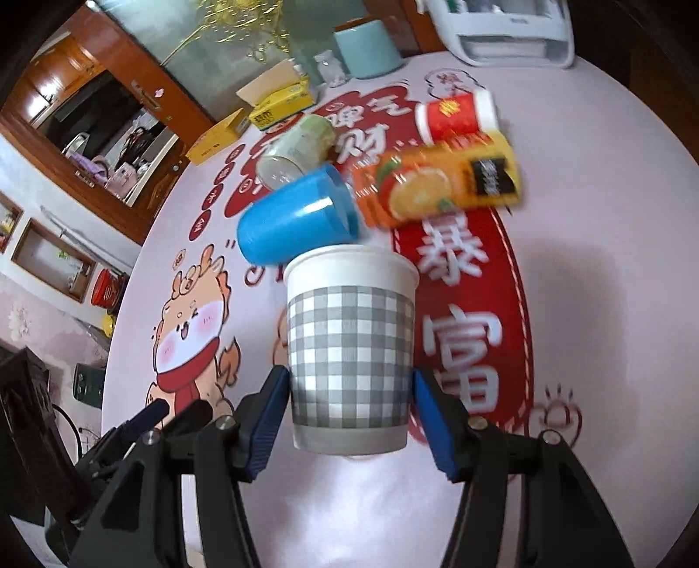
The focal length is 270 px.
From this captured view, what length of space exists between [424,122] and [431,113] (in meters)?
0.01

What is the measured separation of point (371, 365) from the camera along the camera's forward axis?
0.10m

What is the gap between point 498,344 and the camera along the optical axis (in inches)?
6.05

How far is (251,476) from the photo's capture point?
64 millimetres

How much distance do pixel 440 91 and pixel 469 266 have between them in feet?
1.01

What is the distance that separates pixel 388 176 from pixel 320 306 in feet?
0.38

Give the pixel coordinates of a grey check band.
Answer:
(351, 349)

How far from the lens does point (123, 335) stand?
391mm

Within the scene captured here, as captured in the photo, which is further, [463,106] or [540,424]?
[463,106]

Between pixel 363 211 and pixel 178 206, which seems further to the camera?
pixel 178 206

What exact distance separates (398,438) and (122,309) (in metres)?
0.64

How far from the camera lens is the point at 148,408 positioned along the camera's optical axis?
0.568 ft

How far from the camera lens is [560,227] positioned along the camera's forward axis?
0.525 ft

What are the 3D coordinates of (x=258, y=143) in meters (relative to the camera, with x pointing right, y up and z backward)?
(-0.180, 0.307, -0.435)

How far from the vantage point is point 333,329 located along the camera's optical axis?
0.10 metres

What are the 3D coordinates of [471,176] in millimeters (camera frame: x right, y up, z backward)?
(82, 85, -155)

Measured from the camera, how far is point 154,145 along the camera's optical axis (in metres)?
1.12

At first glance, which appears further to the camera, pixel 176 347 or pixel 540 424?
pixel 176 347
